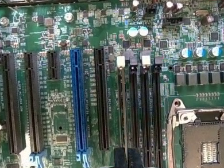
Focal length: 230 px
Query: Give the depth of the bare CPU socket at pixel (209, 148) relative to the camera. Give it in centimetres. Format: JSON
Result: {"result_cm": 20.7}
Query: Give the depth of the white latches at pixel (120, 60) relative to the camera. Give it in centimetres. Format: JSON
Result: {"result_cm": 18.8}
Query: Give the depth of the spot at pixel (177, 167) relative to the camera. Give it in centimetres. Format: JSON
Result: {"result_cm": 20.7}
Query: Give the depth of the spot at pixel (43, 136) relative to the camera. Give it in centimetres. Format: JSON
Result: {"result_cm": 20.7}
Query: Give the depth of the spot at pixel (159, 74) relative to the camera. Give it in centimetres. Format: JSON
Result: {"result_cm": 20.6}
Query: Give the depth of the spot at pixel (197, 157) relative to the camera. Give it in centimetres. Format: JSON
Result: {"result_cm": 20.6}
